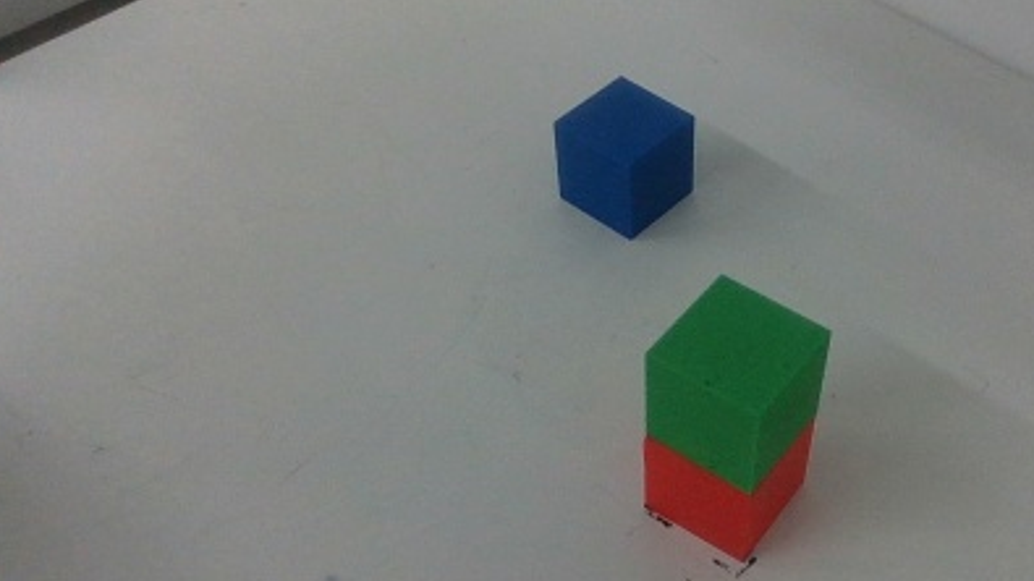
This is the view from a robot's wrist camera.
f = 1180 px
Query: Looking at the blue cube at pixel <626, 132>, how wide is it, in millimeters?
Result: 78 millimeters
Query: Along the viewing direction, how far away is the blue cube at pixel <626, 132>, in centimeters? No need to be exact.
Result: 58 centimeters
